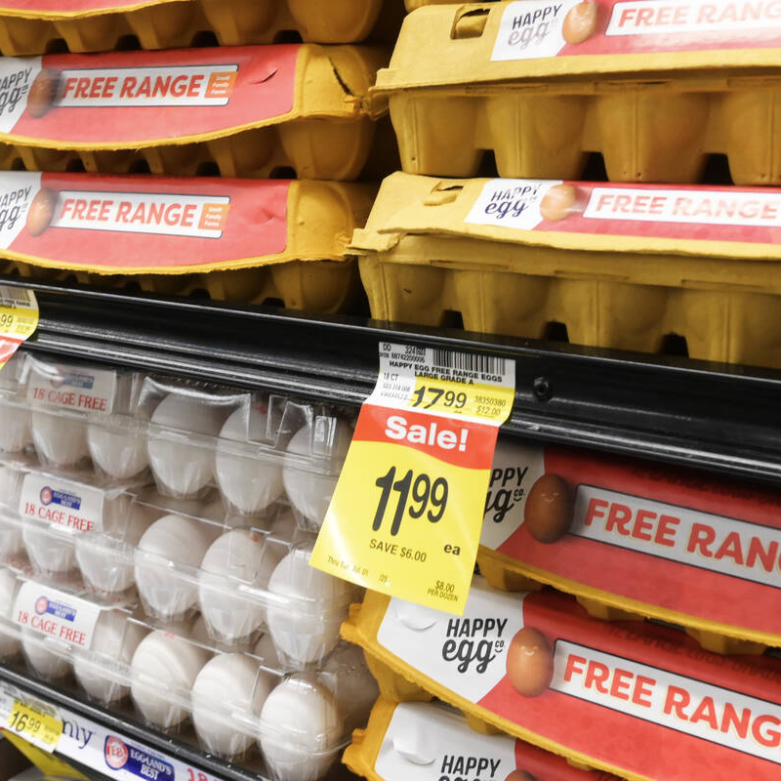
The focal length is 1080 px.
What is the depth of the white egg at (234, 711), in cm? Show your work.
Edge pixels: (230, 652), (230, 757)
True size ≈ 5.1 cm
Size in the image = 757 - 652 = 105 px
Depth = focal length × true size / size in the image = 1080 × 5.1 / 105 = 52.5 cm
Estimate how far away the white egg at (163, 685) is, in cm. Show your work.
Edge pixels: (178, 634), (150, 723)
True size ≈ 4.8 cm
Size in the image = √((178 - 150)² + (723 - 634)²) = 93 px
Depth = focal length × true size / size in the image = 1080 × 4.8 / 93 = 55.7 cm
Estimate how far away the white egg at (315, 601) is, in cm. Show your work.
Edge pixels: (303, 548), (303, 668)
True size ≈ 5.6 cm
Size in the image = 668 - 548 = 120 px
Depth = focal length × true size / size in the image = 1080 × 5.6 / 120 = 50.4 cm
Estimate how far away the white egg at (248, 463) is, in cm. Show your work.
Edge pixels: (233, 411), (263, 512)
True size ≈ 5.1 cm
Size in the image = √((263 - 233)² + (512 - 411)²) = 105 px
Depth = focal length × true size / size in the image = 1080 × 5.1 / 105 = 52.5 cm
